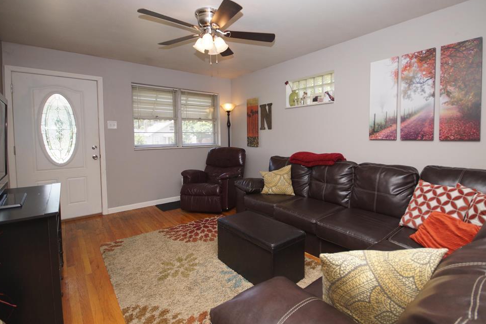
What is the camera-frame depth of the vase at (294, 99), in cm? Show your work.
Edges: (293, 90), (293, 106)
Physical span across the view ~ 26.0 cm
Apparent span = 106 - 90 = 16 px
Focal length ~ 230 px
Depth = focal length * physical span / apparent span = 230 * 26.0 / 16 = 373.8 cm
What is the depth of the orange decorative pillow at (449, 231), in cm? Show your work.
Edges: (409, 237), (480, 227)
Physical span across the view ~ 48.4 cm
Apparent span = sqrt((480 - 409)**2 + (237 - 227)**2) = 72 px
Depth = focal length * physical span / apparent span = 230 * 48.4 / 72 = 154.6 cm
